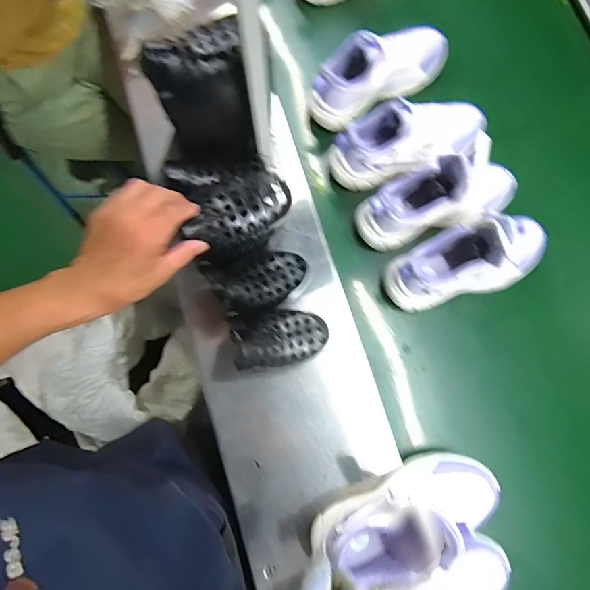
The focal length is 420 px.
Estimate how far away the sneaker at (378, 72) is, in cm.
67.0
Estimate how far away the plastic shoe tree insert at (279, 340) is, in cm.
52.1
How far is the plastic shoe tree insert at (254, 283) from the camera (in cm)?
55.2
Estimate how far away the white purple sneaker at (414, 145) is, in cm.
63.9
